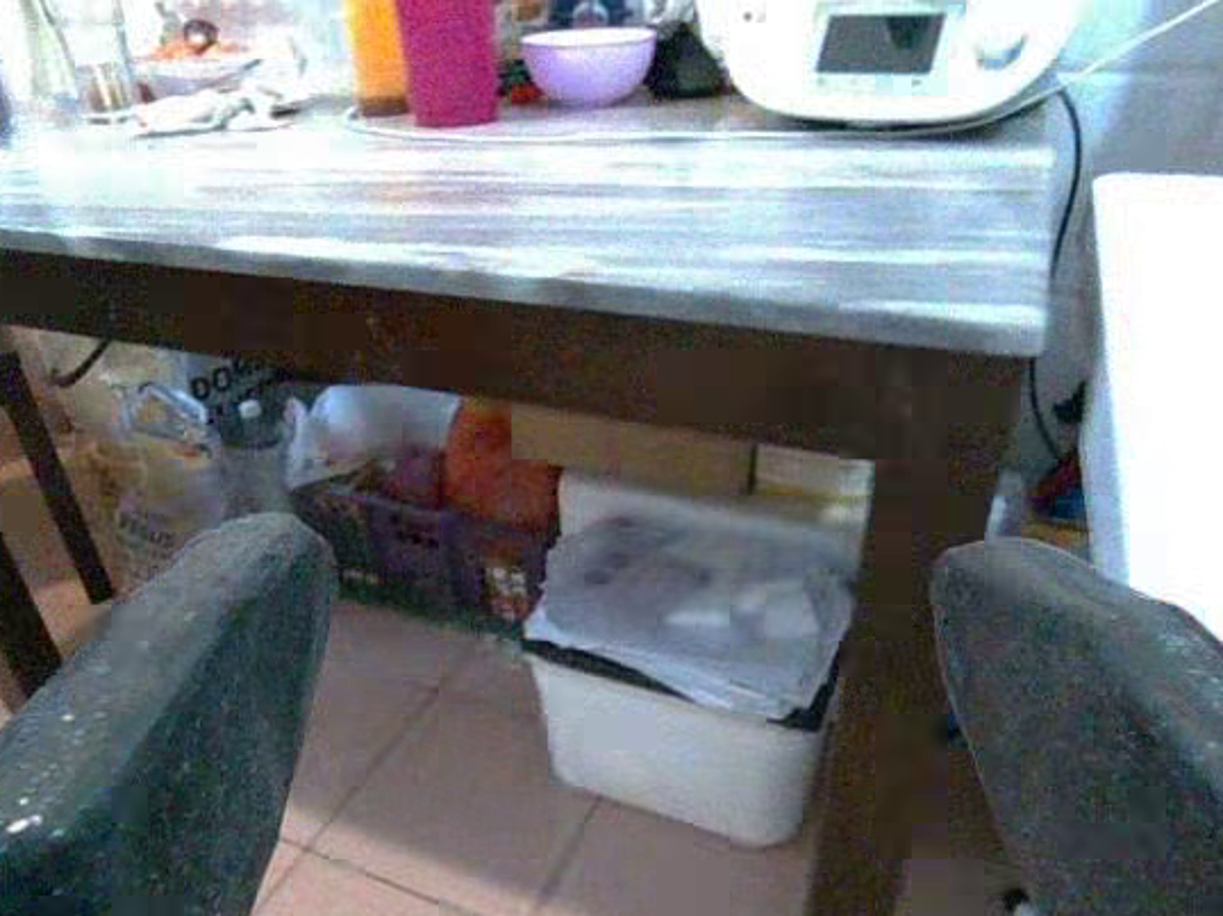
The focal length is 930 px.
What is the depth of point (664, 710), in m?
0.917
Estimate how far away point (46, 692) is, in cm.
6.5
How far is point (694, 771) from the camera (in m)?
0.953
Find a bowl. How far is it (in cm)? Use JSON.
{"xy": [587, 67], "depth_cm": 88.5}
